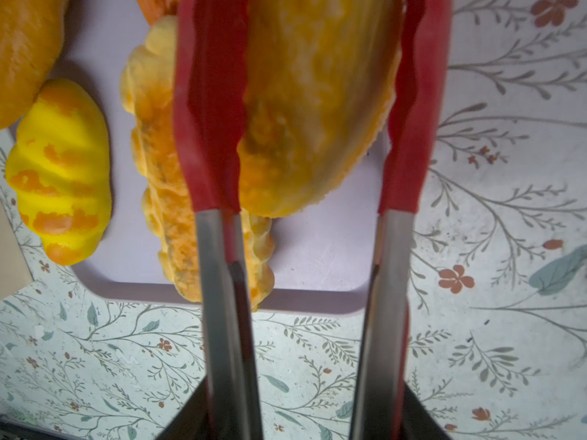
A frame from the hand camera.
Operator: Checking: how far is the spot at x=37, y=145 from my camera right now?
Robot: 15.7 cm or so.
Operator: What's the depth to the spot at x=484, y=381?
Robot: The camera is 16.2 cm from the spot at x=484, y=381.
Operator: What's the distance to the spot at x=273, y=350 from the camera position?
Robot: It's roughly 20.9 cm from the lens.
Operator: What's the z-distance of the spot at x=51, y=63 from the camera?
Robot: About 14.4 cm.
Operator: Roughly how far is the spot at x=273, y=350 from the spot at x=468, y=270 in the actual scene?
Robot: Approximately 15.6 cm.
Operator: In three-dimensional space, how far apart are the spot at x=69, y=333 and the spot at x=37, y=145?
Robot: My estimate is 23.4 cm.
